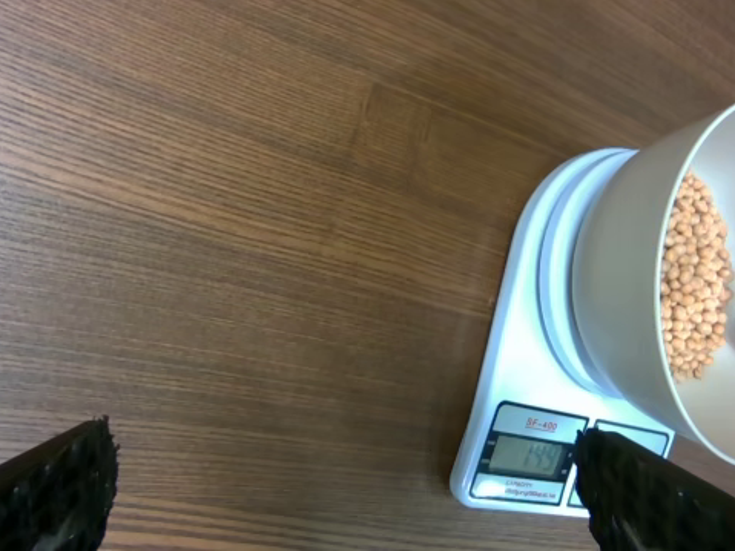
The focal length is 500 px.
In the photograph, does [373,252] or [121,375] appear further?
[373,252]

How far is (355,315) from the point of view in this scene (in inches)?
9.89

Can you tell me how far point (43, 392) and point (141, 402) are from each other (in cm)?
3.8

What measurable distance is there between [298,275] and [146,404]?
8.8cm

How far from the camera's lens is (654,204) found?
0.638 ft

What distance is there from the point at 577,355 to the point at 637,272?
3.05 inches

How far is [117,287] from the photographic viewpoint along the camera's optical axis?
20.8cm

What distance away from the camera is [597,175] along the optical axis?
25.6 cm

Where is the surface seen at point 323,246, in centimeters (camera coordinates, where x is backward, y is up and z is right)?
(-24.4, 1.4, -2.2)

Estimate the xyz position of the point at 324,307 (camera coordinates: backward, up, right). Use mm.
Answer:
(-245, -16, -21)

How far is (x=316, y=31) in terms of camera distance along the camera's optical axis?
24.0 cm

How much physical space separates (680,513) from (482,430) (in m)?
0.20

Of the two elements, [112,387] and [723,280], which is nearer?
[112,387]

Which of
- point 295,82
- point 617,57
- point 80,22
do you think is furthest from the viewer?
point 617,57

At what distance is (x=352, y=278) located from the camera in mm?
250

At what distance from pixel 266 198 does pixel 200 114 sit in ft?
0.15

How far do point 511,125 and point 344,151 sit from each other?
0.10m

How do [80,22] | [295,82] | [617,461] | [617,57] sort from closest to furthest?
[617,461] < [80,22] < [295,82] < [617,57]

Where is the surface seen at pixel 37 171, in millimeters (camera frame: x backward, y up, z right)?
(-196, 42, -132)

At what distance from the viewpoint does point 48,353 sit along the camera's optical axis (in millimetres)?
199

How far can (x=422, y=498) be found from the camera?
0.27 metres

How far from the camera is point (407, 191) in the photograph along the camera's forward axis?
0.858ft
